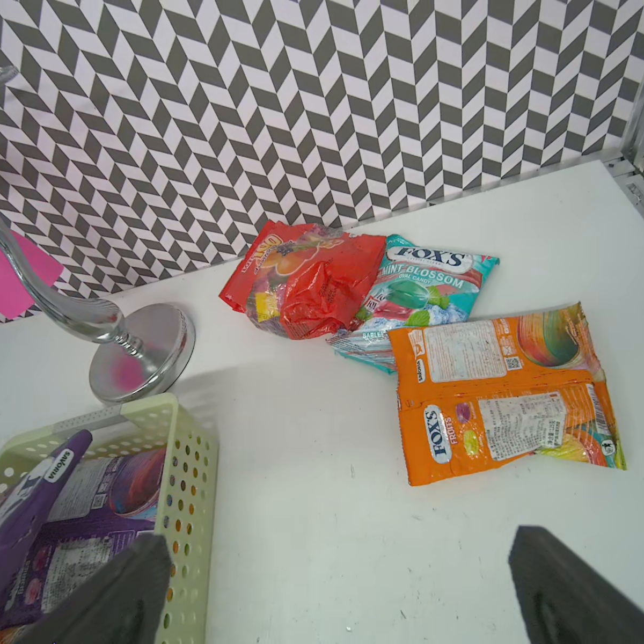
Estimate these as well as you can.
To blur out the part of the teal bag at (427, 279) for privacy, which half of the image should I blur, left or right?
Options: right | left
right

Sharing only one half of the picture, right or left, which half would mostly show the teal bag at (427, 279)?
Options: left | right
right

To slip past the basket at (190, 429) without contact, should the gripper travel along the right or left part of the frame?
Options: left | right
right

